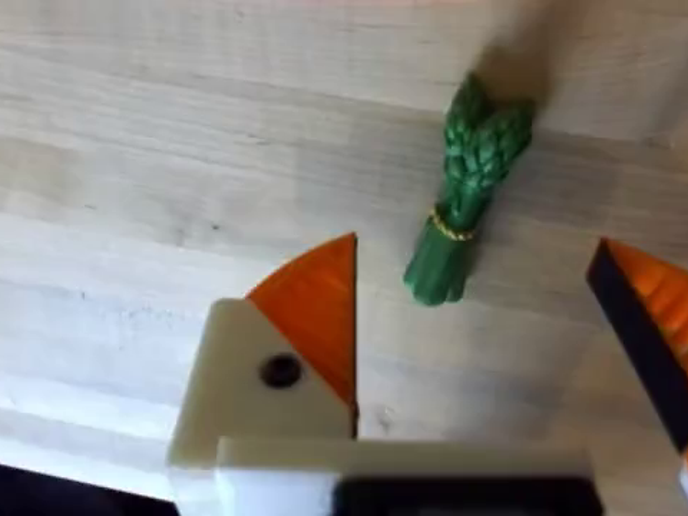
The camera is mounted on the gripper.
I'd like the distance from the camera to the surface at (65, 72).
That's 24.3 cm.
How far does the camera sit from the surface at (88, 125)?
Somewhere near 25.3 cm.
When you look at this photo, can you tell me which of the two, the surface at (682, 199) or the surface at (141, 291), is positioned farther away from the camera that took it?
It's the surface at (141, 291).
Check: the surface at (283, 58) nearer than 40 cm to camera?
yes
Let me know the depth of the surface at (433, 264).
22.9 cm or so.
